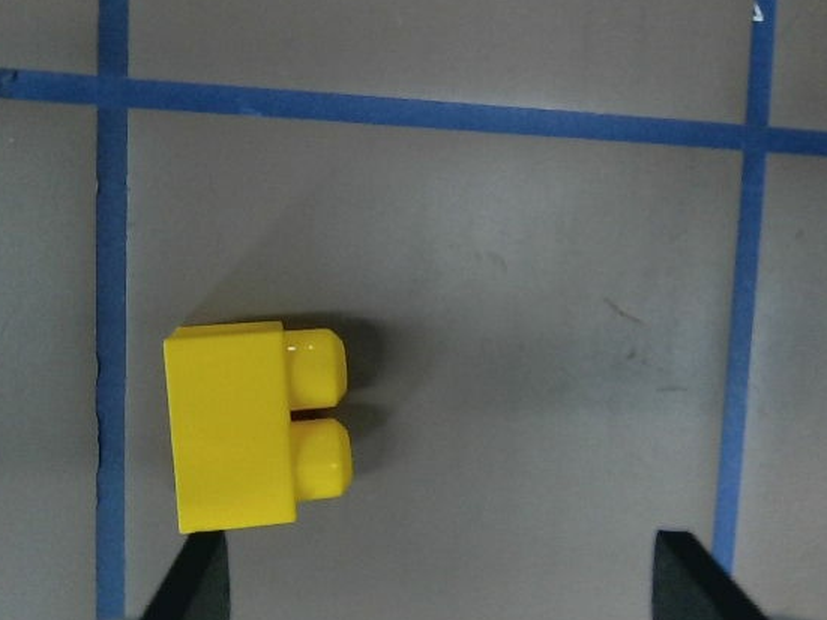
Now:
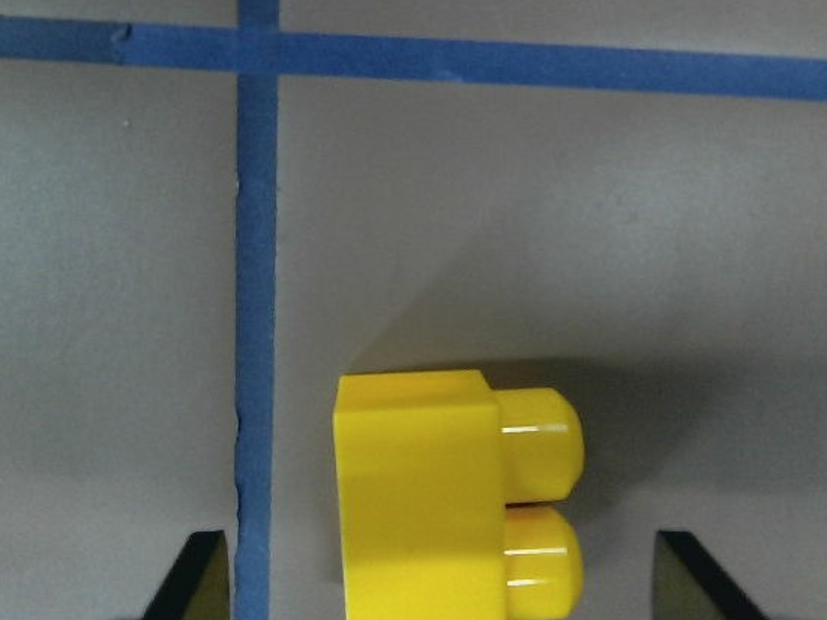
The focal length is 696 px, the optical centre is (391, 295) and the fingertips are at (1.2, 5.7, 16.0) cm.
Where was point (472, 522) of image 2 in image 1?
[266, 419]
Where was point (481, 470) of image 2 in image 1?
[270, 380]
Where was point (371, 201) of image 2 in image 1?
[197, 199]
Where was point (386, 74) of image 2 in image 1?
[207, 109]
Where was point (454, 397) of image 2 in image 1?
[252, 330]
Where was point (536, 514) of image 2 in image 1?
[319, 422]
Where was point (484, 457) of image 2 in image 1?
[272, 370]
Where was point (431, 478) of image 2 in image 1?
[235, 387]
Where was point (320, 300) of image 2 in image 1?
[160, 271]
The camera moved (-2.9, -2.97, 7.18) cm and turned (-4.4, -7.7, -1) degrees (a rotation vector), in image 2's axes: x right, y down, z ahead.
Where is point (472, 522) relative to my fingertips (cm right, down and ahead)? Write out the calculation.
Same point in image 1: (266, 419)
Lens distortion: small
Corrected for the turn = (266, 419) rotated by (4.4, 7.7, 1) degrees = (360, 362)
Parallax in y = 362 - 522 = -160 px
Pixels from centre = 362 - 295 = 67 px
Depth = (focal length * move down - pixels from centre * move ahead) / parallax = (696 * (-2.97) - 67 * 7.18) / (-160) = (-2067.12 - 481.06) / (-160) = -2548.18 / (-160) = 15.9 cm
Right of the camera = (x - centre x) * depth / focal length = (472 - 391) * 15.9 / 696 = 1.9 cm
Down from the camera = (y - centre y) * depth / focal length = (522 - 295) * 15.9 / 696 = 5.2 cm
Offset = (right, down, depth) - fingertips = (1.9, 5.2, 15.9) - (1.2, 5.7, 16.0) = (0.7, -0.5, -0.1) cm
Would the fingertips close on that exact spot? yes
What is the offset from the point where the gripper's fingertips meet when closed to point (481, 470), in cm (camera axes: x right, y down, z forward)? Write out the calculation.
Same point in image 1: (270, 380)
Lens distortion: small
Corrected for the turn = (270, 380) rotated by (4.4, 7.7, 1) degrees = (364, 324)
Parallax in y = 324 - 470 = -146 px
Pixels from centre = 324 - 295 = 29 px
Depth = (focal length * move down - pixels from centre * move ahead) / parallax = (696 * (-2.97) - 29 * 7.18) / (-146) = (-2067.12 - 208.22) / (-146) = -2275.34 / (-146) = 15.6 cm
Right of the camera = (x - centre x) * depth / focal length = (481 - 391) * 15.6 / 696 = 2.0 cm
Down from the camera = (y - centre y) * depth / focal length = (470 - 295) * 15.6 / 696 = 3.9 cm
Offset = (right, down, depth) - fingertips = (2.0, 3.9, 15.6) - (1.2, 5.7, 16.0) = (0.8, -1.8, -0.4) cm
Would the fingertips close on that exact spot? no
